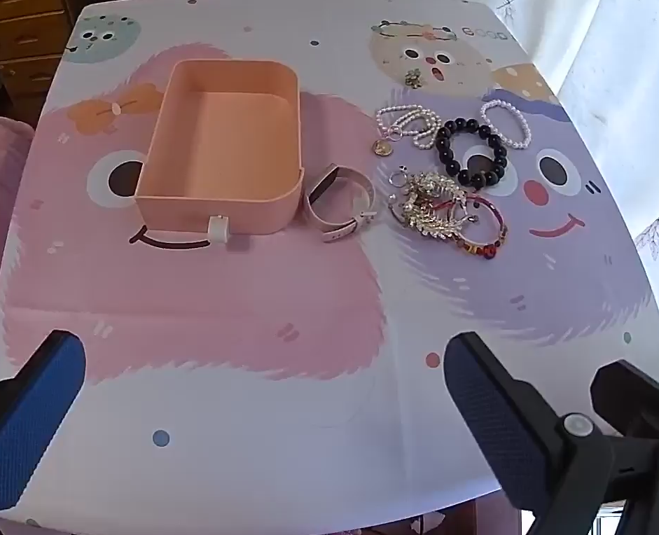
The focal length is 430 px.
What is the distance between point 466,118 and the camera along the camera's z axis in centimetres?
46.9

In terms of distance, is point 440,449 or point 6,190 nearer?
point 440,449

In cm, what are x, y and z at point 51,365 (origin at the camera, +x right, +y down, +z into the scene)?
(-6.6, 2.7, 8.7)

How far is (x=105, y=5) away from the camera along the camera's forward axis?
19.36 inches

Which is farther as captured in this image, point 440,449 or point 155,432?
point 440,449

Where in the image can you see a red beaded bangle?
[482, 227]

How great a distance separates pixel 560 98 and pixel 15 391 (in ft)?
2.147

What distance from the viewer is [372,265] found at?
370mm

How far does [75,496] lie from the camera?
248 mm

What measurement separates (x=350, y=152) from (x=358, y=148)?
11 millimetres

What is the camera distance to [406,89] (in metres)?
0.478

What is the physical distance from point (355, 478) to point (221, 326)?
0.515 feet

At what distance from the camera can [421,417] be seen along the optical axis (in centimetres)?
32.0

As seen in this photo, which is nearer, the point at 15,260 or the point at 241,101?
the point at 15,260

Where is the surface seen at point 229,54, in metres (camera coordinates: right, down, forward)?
(-0.117, -0.256, 0.465)

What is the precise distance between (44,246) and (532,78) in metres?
0.650

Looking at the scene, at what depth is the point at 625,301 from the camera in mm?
394

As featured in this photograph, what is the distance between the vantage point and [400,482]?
29.6 cm
